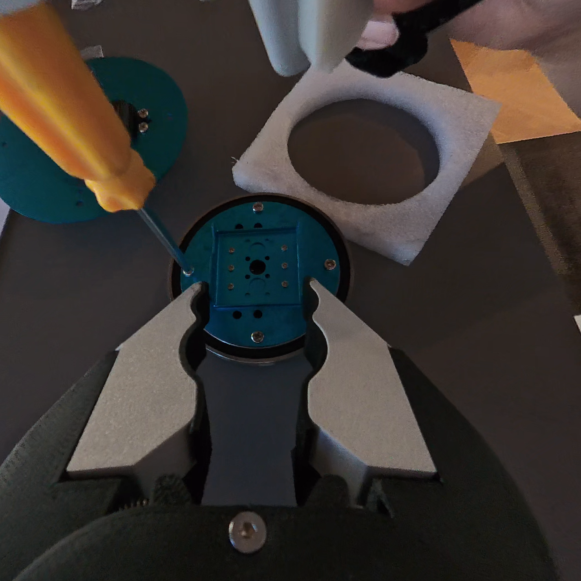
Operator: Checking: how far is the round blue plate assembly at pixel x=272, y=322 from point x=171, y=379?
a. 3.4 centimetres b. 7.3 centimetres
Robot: b
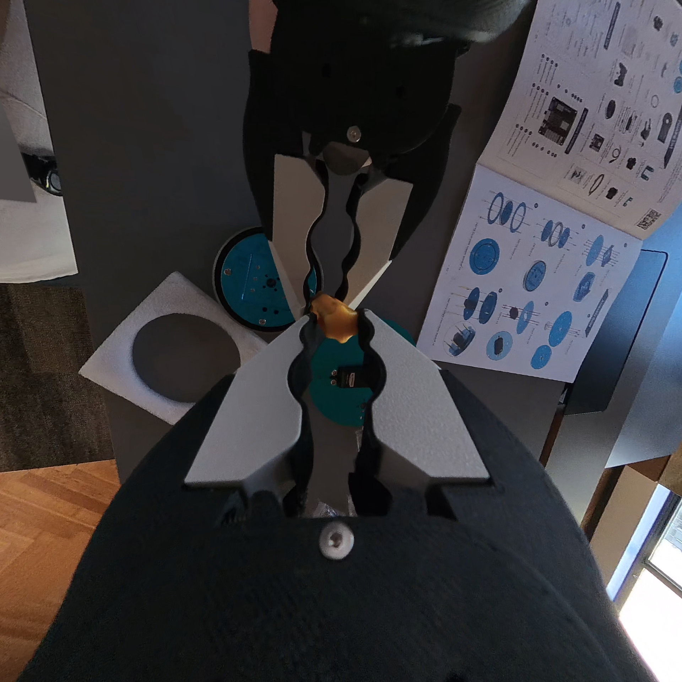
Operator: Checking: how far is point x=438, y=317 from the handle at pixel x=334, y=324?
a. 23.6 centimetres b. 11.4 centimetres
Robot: a
